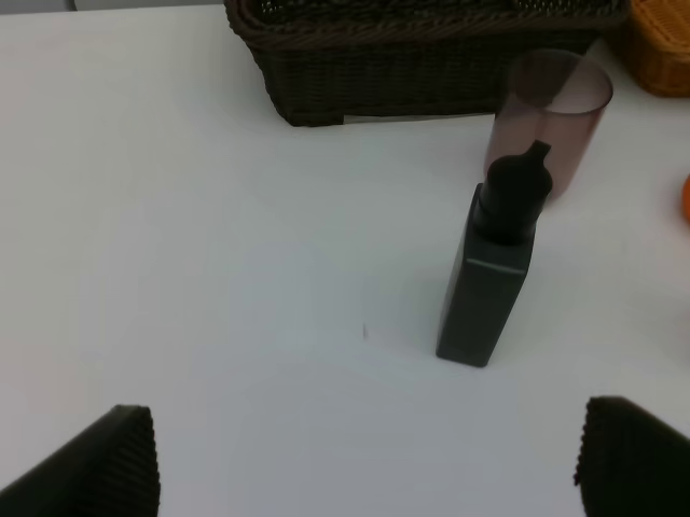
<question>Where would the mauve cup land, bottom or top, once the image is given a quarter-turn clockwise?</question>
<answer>bottom</answer>
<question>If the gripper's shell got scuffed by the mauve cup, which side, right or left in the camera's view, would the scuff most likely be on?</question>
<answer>right</answer>
